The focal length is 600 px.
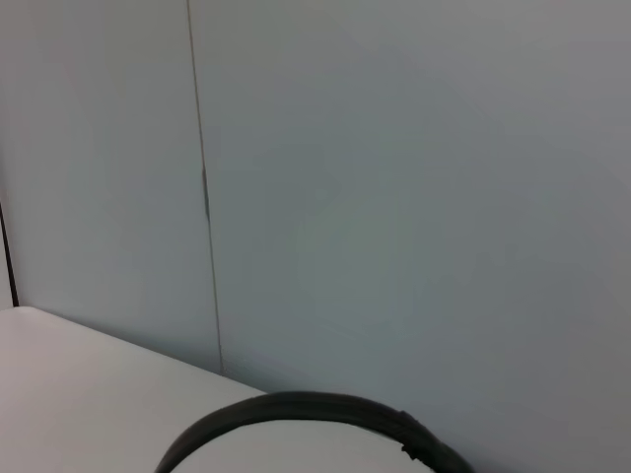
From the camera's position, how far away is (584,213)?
0.363 meters

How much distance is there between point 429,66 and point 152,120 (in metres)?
0.302

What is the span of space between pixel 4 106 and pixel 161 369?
39.9 centimetres

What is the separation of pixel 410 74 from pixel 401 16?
0.039 meters

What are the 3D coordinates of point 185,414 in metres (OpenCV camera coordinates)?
(-0.117, 0.152, 0.515)

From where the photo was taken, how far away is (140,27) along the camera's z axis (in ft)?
1.866

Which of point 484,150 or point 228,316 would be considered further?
point 228,316

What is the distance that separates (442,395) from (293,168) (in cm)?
21.5

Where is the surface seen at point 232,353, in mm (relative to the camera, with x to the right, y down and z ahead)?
(-89, 115, 594)

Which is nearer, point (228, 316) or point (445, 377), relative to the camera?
point (445, 377)

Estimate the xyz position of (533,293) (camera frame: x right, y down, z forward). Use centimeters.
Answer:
(13.8, 3.6, 39.2)

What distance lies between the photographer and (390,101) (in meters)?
0.426

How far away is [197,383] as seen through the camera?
22.48 inches

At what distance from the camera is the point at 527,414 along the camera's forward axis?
41.4cm

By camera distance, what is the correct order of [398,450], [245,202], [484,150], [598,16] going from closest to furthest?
[598,16] → [484,150] → [398,450] → [245,202]

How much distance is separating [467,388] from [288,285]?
0.579 feet

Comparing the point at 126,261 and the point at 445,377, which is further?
the point at 126,261

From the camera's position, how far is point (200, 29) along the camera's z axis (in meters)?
0.523

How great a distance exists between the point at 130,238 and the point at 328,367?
0.275 meters

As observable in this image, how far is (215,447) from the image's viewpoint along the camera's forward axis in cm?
46.0

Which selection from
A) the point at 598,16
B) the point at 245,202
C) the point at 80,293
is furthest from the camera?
the point at 80,293

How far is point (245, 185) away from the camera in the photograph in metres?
0.533

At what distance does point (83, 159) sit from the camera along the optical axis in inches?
26.44
